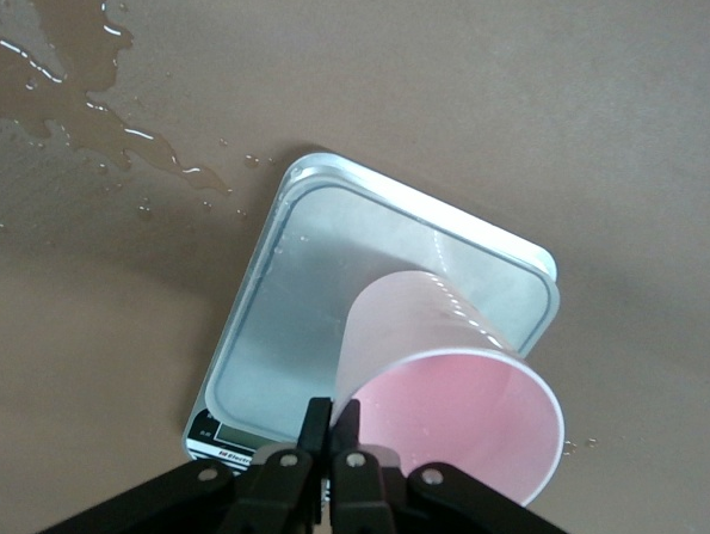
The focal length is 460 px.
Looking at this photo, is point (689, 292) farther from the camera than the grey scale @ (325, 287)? yes
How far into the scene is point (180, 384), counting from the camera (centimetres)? about 27.7 centimetres
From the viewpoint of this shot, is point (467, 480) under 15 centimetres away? yes
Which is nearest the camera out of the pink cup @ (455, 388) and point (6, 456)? the pink cup @ (455, 388)
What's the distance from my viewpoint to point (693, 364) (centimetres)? about 28.2 centimetres
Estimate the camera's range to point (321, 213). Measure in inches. about 7.7 inches
